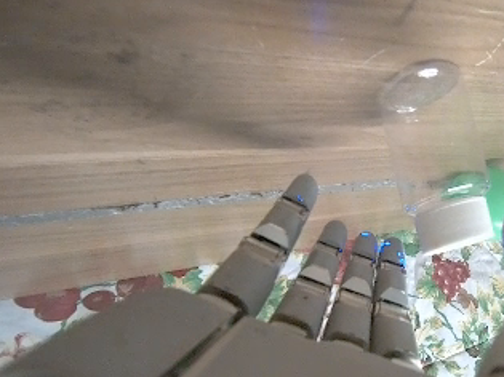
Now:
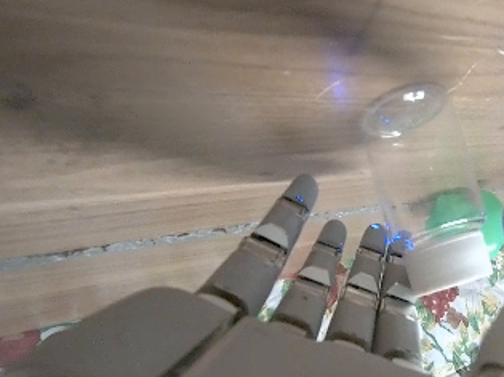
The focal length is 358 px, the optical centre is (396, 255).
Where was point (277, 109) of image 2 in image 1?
[327, 74]
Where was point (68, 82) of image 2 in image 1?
[166, 41]
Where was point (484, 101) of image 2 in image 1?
out of view
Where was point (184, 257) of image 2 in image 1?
[214, 222]
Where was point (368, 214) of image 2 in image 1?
[386, 189]
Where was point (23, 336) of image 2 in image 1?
[65, 293]
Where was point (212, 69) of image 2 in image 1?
[281, 34]
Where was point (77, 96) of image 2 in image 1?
[170, 54]
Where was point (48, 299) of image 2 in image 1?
[95, 256]
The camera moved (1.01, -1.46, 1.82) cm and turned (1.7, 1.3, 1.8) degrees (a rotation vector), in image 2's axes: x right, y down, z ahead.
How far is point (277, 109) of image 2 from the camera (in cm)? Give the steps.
Same point in image 1: (327, 74)
Lens distortion: small, but non-square pixels can throw off triangulation
Depth ≈ 13.5 cm
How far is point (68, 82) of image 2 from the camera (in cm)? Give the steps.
Same point in image 1: (166, 41)
Lens distortion: small, but non-square pixels can throw off triangulation
Depth ≈ 9.6 cm
